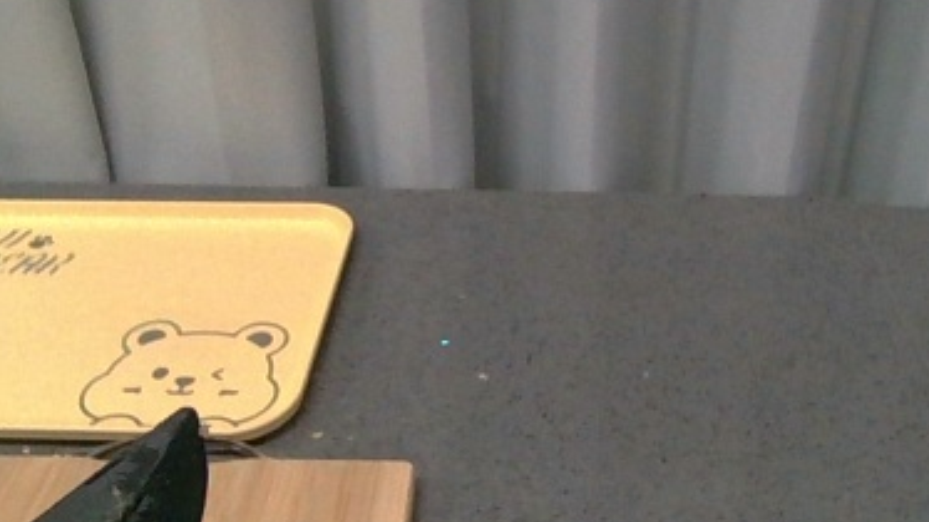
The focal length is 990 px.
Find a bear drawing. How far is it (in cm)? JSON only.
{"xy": [214, 374], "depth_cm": 54.3}
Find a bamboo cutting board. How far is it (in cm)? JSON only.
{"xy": [336, 518], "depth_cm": 43.9}
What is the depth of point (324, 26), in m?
0.702
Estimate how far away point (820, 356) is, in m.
0.560
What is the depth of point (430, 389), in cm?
53.7
